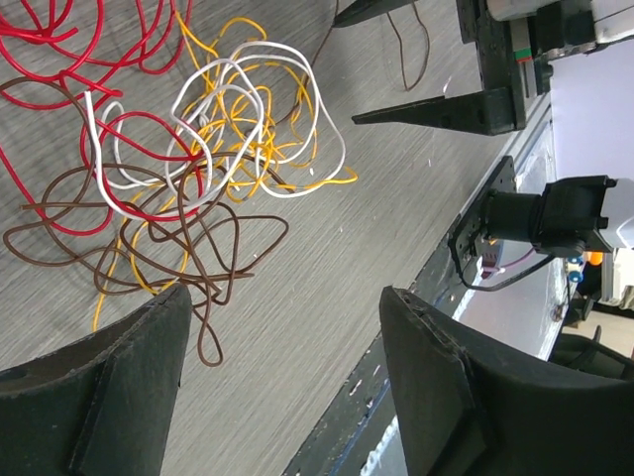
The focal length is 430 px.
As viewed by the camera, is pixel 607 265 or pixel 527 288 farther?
pixel 607 265

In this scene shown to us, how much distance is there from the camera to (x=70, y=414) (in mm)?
63

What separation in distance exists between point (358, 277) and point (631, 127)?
613 mm

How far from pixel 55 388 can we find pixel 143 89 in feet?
0.660

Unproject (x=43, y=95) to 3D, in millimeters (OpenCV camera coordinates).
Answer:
(-126, -66, 191)

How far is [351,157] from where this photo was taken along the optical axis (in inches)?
14.41

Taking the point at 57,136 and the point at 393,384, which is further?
the point at 57,136

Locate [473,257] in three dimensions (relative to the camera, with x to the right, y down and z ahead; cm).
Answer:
(20.2, 2.5, 56.4)

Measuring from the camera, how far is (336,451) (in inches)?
15.90

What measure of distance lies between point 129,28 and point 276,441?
30.7 cm

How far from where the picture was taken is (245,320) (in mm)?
300

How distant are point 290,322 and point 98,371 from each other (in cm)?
26.6

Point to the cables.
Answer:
[177, 189]

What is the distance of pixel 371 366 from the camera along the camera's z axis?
0.434 m

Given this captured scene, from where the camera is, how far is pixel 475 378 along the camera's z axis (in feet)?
0.245

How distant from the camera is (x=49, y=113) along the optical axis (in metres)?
0.193

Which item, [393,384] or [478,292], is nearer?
[393,384]

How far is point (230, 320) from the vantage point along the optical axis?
0.952ft
